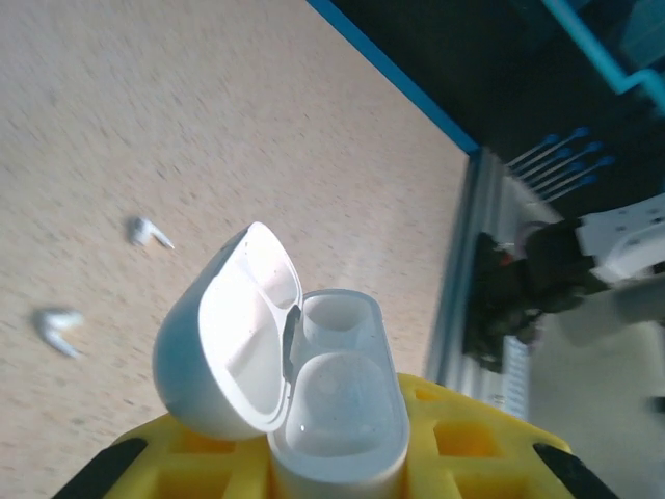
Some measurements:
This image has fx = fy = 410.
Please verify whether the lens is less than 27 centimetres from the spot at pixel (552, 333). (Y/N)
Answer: N
